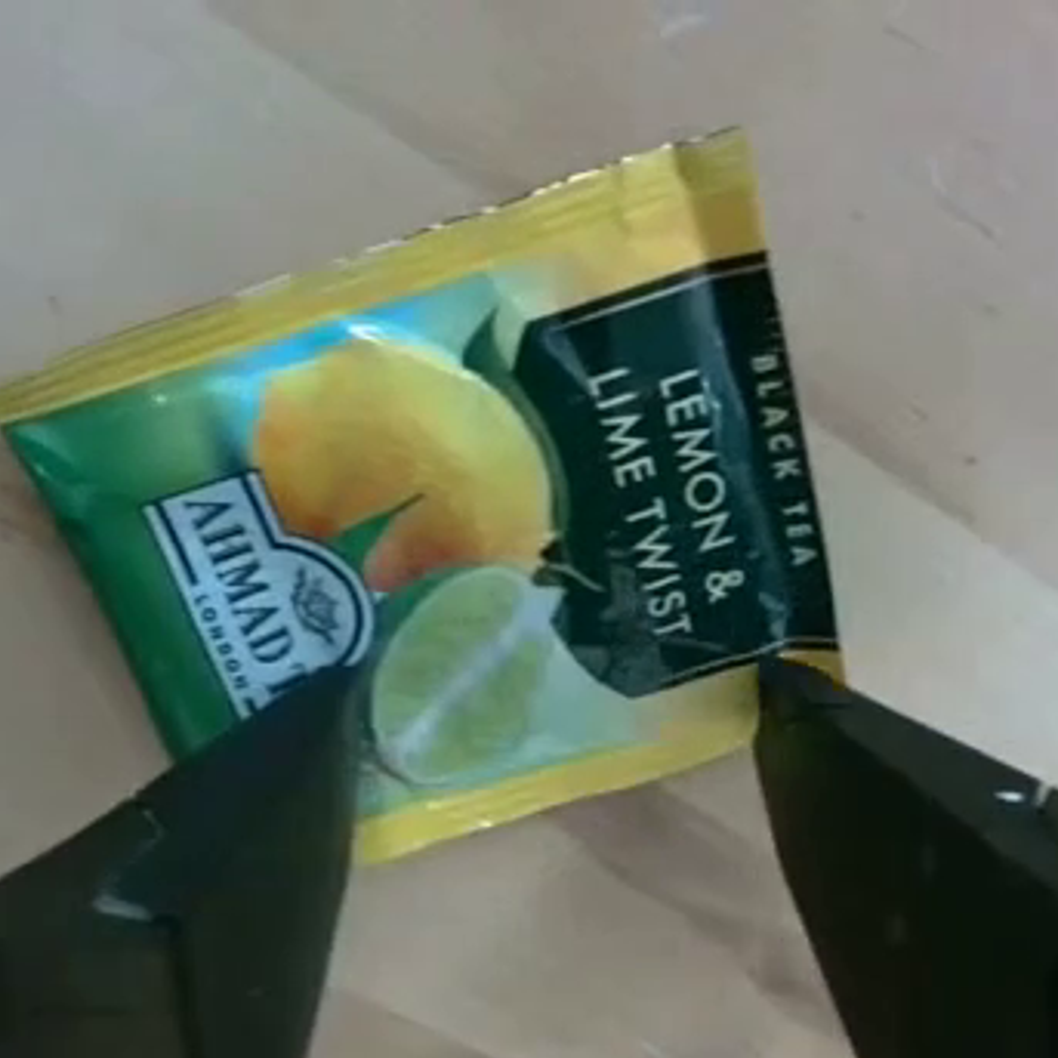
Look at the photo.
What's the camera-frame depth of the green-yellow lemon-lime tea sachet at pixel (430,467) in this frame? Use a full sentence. The estimated depth of the green-yellow lemon-lime tea sachet at pixel (430,467) from the camera is 3.8in.
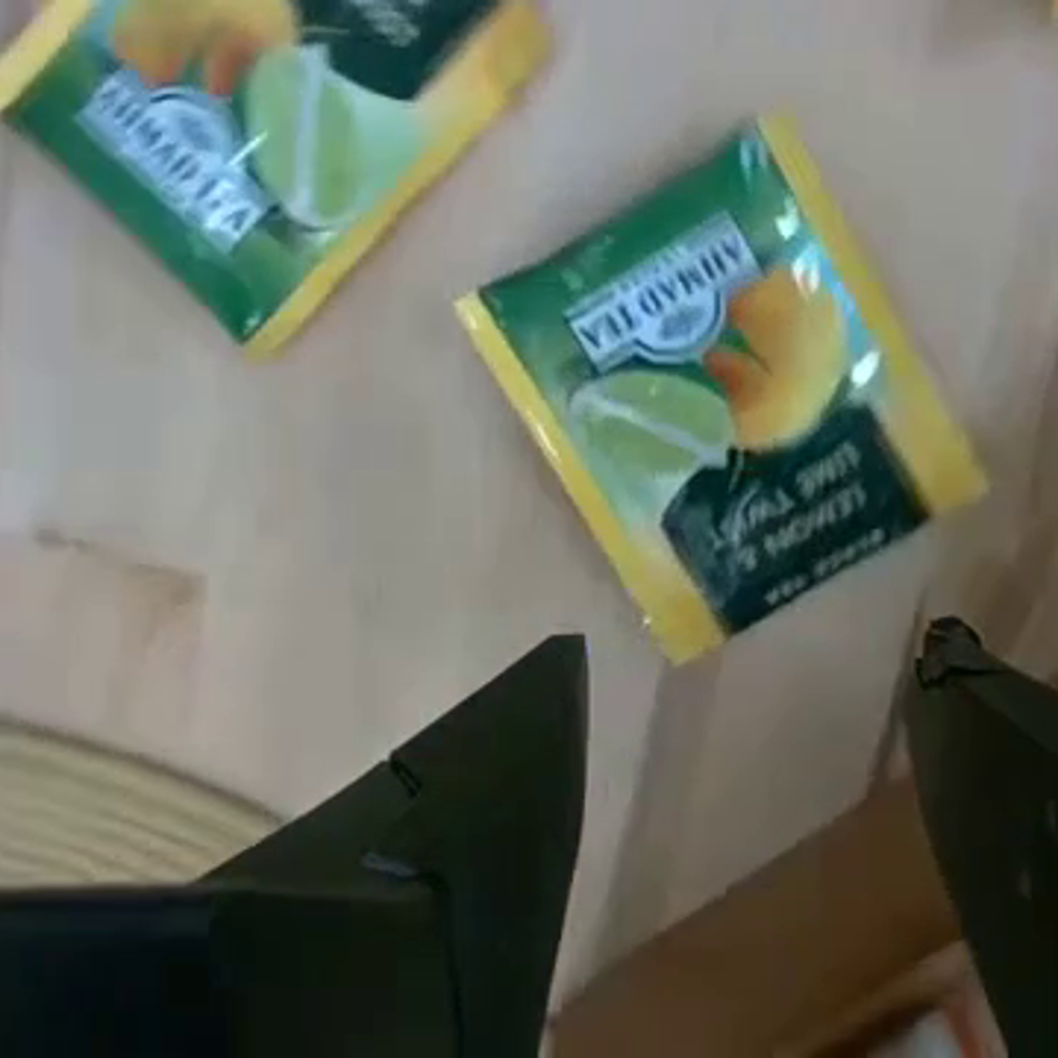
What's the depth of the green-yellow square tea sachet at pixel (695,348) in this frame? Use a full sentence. The estimated depth of the green-yellow square tea sachet at pixel (695,348) from the camera is 6.4in.
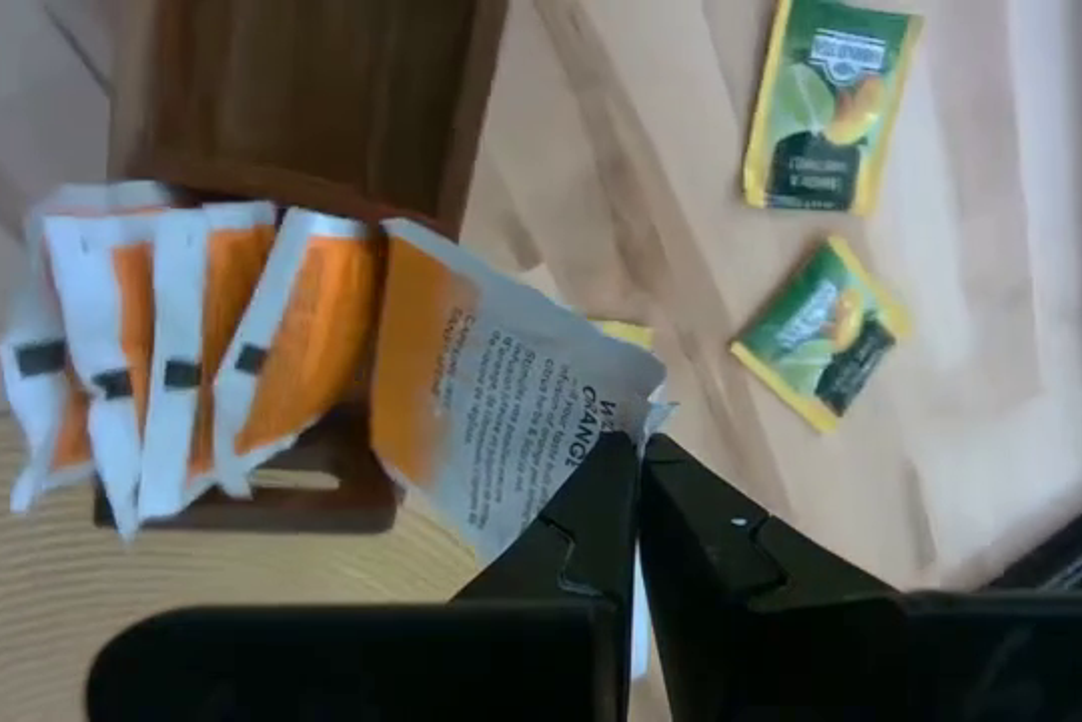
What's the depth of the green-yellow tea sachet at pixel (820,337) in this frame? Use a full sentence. The estimated depth of the green-yellow tea sachet at pixel (820,337) from the camera is 11.2in.
